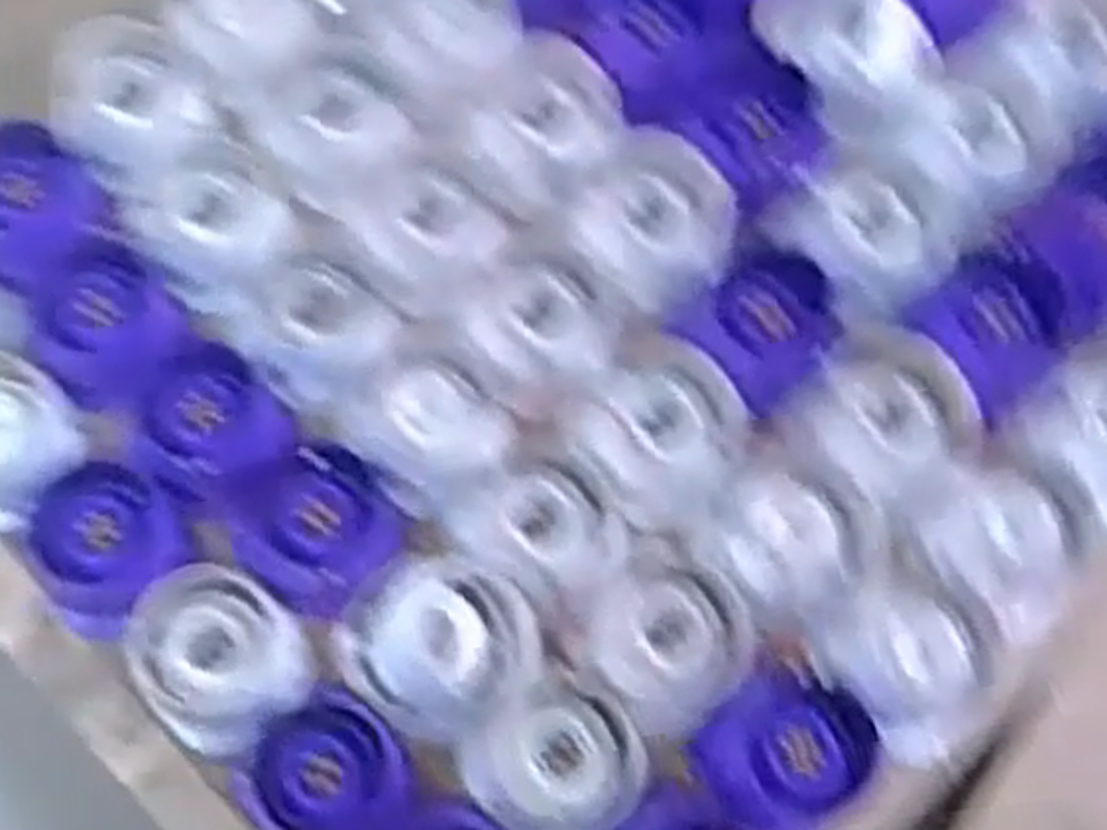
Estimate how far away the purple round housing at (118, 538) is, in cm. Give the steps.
Endpoints: (163, 486), (50, 600)
Physical size ~ 13.9 cm
Size in the image = sqrt((163 - 50)**2 + (600 - 486)**2) = 161 px
Focal length ~ 1420 px
Distance = focal length * physical size / size in the image = 1420 * 13.9 / 161 = 122.6 cm
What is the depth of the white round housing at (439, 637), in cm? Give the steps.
Endpoints: (512, 580), (379, 714)
Physical size ~ 16.0 cm
Size in the image = sqrt((512 - 379)**2 + (714 - 580)**2) = 189 px
Distance = focal length * physical size / size in the image = 1420 * 16.0 / 189 = 120.2 cm
